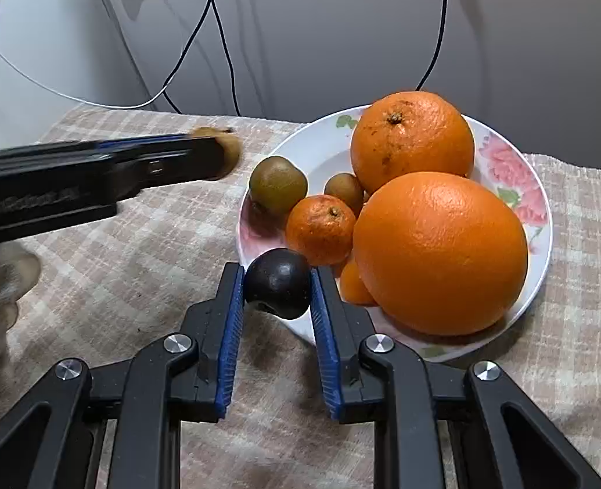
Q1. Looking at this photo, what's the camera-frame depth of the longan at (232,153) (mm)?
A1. 155 mm.

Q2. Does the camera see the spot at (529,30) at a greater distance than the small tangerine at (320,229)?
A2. Yes.

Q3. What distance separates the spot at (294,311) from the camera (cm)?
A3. 11.9 cm.

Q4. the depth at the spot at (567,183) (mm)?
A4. 203 mm.

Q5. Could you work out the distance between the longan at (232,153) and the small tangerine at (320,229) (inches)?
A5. 2.2 in.

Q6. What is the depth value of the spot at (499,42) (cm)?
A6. 27.9 cm.

